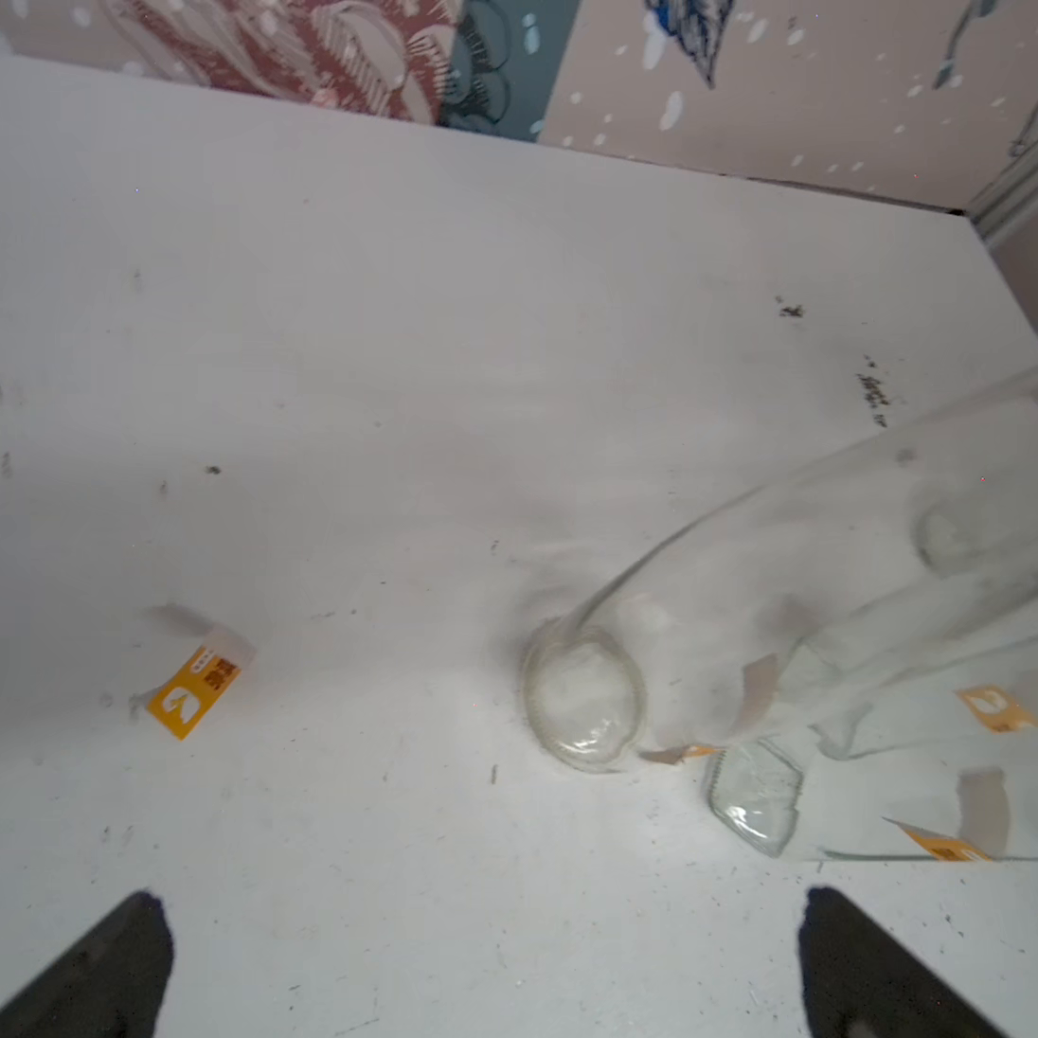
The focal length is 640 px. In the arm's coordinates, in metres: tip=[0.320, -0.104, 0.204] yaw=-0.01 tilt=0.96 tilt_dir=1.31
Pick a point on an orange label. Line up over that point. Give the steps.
Orange label: at (191, 692)
Where the gripper would land: (323, 897)
Error right in the image ≈ -0.063 m
Error up in the image ≈ 0.073 m
Image right, in the arm's axes = (cos(yaw), sin(yaw)) = (cos(-0.01), sin(-0.01)) = (1.000, -0.010)
Image up, in the arm's axes = (-sin(yaw), cos(yaw)) = (0.010, 1.000)
Move = error right * image right + error up * image up = -0.063 * (1.000, -0.010) + 0.073 * (0.010, 1.000) = (-0.062, 0.074) m
Target = tip + move = (0.320, -0.104) + (-0.062, 0.074) = (0.258, -0.030) m
Distance to move = sqrt((-0.062)^2 + 0.074^2) = 0.097 m
Lined up already (within 0.02 m)? 0.097 >= 0.02, so no
